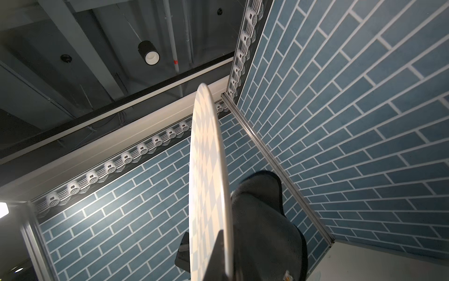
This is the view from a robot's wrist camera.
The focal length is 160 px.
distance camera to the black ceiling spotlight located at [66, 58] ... 149.6 cm
